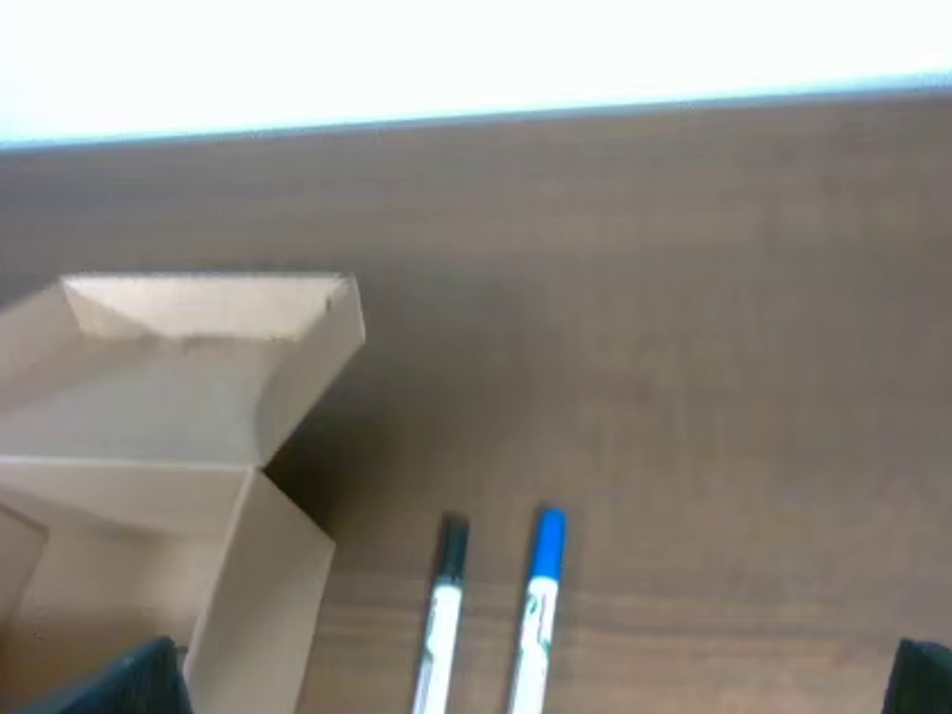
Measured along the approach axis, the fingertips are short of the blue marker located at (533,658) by two hundred seven millimetres.
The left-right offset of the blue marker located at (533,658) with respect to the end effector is seven millimetres to the left.
